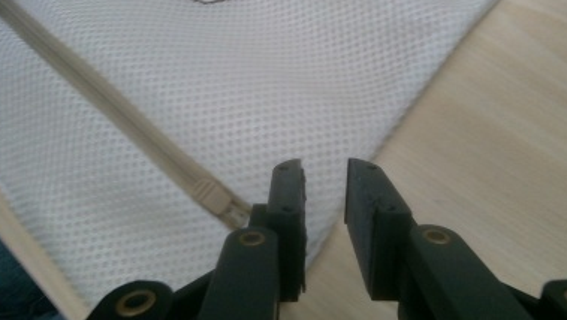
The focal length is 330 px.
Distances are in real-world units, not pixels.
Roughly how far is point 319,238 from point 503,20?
0.486 feet

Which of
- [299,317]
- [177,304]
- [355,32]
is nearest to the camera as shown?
[177,304]

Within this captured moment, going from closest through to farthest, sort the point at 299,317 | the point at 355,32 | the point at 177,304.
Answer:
the point at 177,304 < the point at 299,317 < the point at 355,32

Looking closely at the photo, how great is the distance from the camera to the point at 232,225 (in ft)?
0.428

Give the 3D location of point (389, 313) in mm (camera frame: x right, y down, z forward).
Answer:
(43, 62, 128)

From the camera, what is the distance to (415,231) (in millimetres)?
70

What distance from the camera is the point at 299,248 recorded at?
2.99 inches

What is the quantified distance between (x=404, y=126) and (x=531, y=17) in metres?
0.092

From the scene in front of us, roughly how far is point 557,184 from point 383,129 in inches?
3.05

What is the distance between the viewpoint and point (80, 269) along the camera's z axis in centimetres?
14.2

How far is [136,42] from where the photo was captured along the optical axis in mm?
182

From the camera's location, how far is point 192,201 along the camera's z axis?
147mm

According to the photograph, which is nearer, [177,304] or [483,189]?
[177,304]

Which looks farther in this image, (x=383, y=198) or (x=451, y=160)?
(x=451, y=160)

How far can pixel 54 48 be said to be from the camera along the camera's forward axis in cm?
18.3

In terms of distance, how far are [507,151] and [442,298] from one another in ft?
0.398

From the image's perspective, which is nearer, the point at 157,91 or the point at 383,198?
the point at 383,198

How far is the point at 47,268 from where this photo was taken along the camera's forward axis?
5.81 inches

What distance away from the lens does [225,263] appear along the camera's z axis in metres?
0.061

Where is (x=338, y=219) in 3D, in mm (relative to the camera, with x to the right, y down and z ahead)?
(23, 25, 134)

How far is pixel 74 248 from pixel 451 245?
0.152m

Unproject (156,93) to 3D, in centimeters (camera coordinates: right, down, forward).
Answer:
(-6.4, -3.4, 16.7)

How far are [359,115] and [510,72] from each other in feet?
0.257
